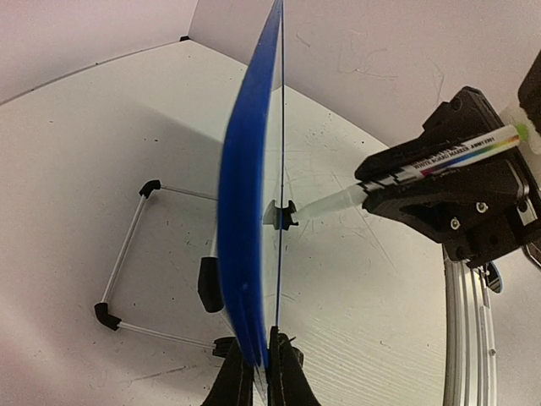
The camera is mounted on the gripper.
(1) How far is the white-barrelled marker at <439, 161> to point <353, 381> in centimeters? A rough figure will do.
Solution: 22 centimetres.
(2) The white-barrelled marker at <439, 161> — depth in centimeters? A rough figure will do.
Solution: 11 centimetres.
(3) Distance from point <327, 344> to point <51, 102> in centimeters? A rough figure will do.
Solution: 48 centimetres.
